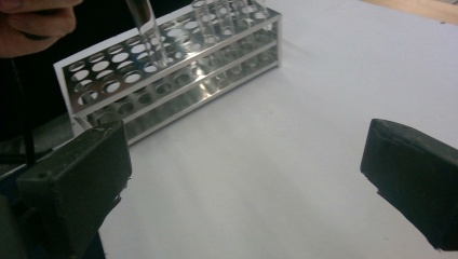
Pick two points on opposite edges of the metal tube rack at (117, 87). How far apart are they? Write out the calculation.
Actual span ≈ 24.4 cm
Edge pixels: (68, 113), (280, 25)
Span in the image = sqrt((280 - 68)^2 + (113 - 25)^2) = 230 px
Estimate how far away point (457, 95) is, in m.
0.242
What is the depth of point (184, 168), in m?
0.240
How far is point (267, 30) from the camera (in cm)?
28.2
